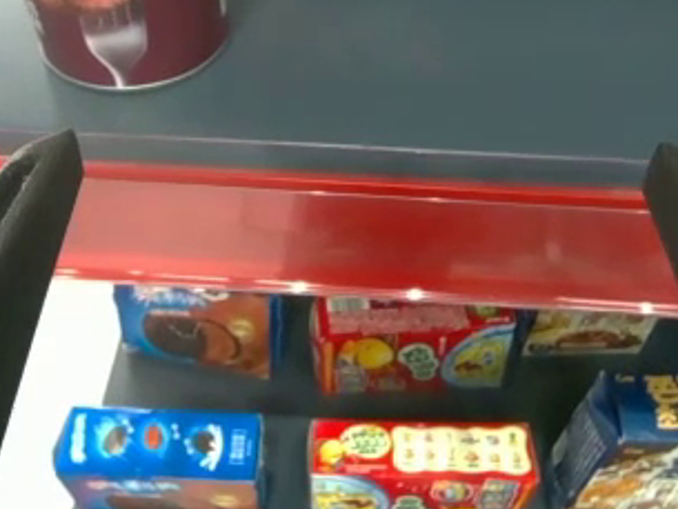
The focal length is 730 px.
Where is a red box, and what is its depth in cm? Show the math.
Position in the image: (401, 472)
Edges: (311, 471), (538, 475)
Size in the image = sqrt((538 - 311)^2 + (475 - 471)^2) = 227 px
True size ≈ 13.1 cm
Distance from the camera = focal length * true size / size in the image = 730 * 13.1 / 227 = 42.1 cm
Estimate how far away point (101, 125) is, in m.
0.211
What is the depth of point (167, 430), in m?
0.433
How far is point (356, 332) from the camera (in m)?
0.476
